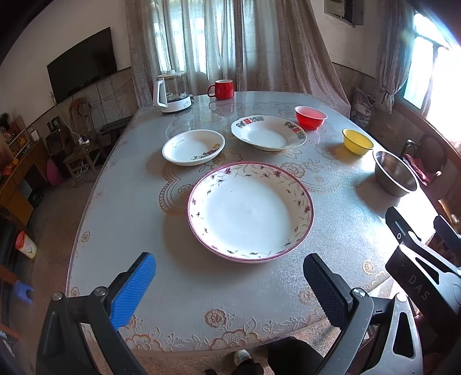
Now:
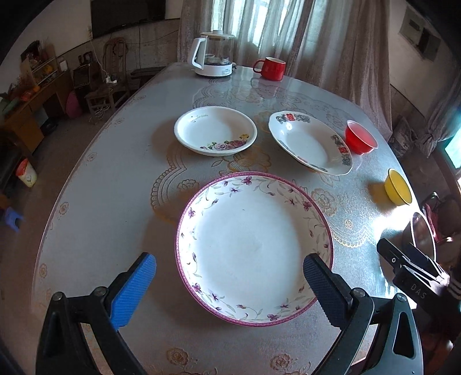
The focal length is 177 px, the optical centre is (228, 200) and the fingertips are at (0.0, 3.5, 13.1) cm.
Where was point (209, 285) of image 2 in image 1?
[223, 245]
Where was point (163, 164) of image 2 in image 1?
[162, 181]
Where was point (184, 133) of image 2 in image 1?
[171, 155]
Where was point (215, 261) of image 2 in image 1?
[222, 229]
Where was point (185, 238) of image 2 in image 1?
[195, 219]
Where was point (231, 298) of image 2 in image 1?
[243, 249]
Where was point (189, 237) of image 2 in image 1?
[197, 218]
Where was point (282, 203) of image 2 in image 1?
[259, 179]
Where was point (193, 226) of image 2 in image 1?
[198, 211]
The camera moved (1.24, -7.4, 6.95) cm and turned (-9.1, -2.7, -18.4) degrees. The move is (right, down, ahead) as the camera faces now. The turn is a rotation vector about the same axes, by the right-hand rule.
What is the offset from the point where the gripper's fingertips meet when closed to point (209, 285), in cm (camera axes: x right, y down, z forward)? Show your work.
In image 1: (223, 245)
Lens distortion: too large to triangulate
Estimated depth ≈ 18.1 cm
Right of the camera ≈ -2.2 cm
Down from the camera ≈ 9.5 cm
Offset = (right, down, depth) - fingertips = (-2.2, 9.5, 18.1) - (0.0, 3.5, 13.1) = (-2.2, 6.0, 5.0) cm
Between the fingers? no
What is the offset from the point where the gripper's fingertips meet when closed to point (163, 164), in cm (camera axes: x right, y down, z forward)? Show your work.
In image 1: (162, 181)
Lens distortion: small
Corrected for the turn = (162, 181) rotated by (9.1, 2.7, 18.4) degrees = (183, 133)
Disparity in y = 133 - 164 = -31 px
Pixels from centre = 133 - 200 = -67 px
Depth = (focal length * move down - pixels from centre * move ahead) / disparity = (177 * (-7.4) - (-67) * 6.95) / (-31) = (-1309.8 - (-465.65)) / (-31) = -844.15 / (-31) = 27.2 cm
Right of the camera ≈ -10.7 cm
Down from the camera ≈ -5.8 cm
Offset = (right, down, depth) - fingertips = (-10.7, -5.8, 27.2) - (0.0, 3.5, 13.1) = (-10.7, -9.3, 14.1) cm
Between the fingers? no
